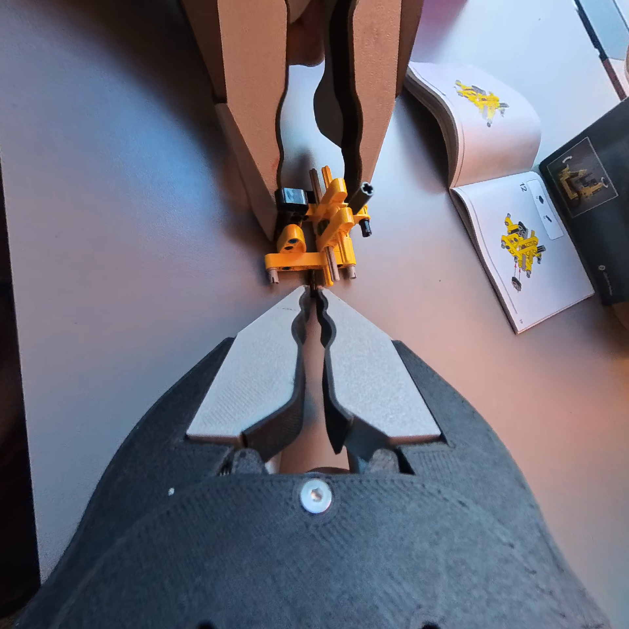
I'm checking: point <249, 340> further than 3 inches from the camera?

yes

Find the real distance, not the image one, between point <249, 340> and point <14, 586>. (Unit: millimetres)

141 millimetres

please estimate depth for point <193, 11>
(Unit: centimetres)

8.6 centimetres

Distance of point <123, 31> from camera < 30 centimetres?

yes

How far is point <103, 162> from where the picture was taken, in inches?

5.5 inches

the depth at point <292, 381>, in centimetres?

7.9 centimetres

